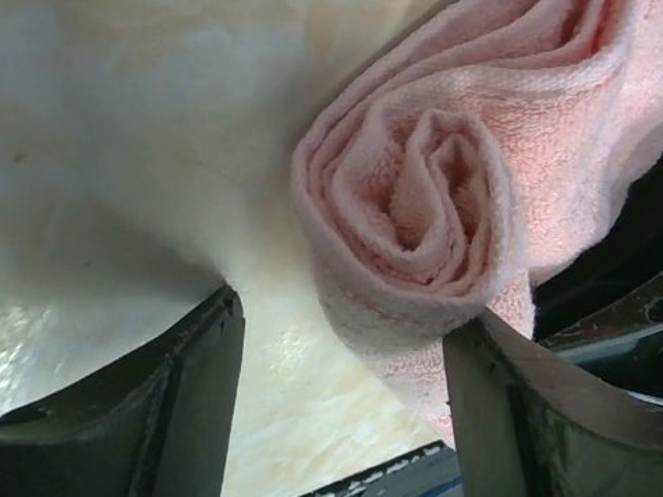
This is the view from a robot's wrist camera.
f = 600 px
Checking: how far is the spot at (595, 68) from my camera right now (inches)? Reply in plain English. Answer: Estimated at 5.0 inches.
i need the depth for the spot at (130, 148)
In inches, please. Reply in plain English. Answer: About 4.2 inches.
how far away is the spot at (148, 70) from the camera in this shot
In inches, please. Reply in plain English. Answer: Its depth is about 3.9 inches.
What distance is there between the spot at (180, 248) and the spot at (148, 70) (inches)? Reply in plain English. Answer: My estimate is 1.7 inches.
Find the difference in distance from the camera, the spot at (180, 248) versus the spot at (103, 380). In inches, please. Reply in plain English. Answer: About 1.6 inches further away.
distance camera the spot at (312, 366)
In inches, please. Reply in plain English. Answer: It's about 8.0 inches away.
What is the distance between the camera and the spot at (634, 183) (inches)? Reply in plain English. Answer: It's roughly 8.5 inches from the lens.
